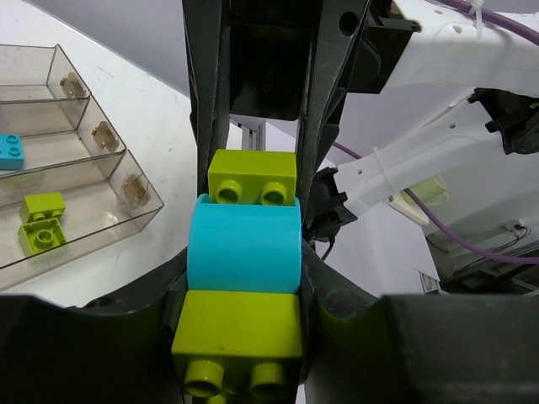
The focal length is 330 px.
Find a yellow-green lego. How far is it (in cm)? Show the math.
Location: (244, 177)
Endpoints: (208, 175), (295, 179)
Apparent size = √((295 - 208)² + (179 - 175)²) = 87 px
True size ≈ 3.0 cm
Distance = focal length × true size / apparent size = 330 × 3.0 / 87 = 11.4 cm
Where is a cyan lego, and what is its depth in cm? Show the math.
Location: (244, 248)
Endpoints: (188, 241), (300, 246)
Apparent size = √((300 - 188)² + (246 - 241)²) = 112 px
True size ≈ 3.2 cm
Distance = focal length × true size / apparent size = 330 × 3.2 / 112 = 9.4 cm
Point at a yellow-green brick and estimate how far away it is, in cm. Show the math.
Location: (40, 206)
Endpoints: (40, 194), (43, 219)
Apparent size = √((43 - 40)² + (219 - 194)²) = 25 px
True size ≈ 2.5 cm
Distance = focal length × true size / apparent size = 330 × 2.5 / 25 = 33.0 cm
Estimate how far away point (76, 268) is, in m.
0.342
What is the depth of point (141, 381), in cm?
6.5
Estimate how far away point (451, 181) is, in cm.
106.8
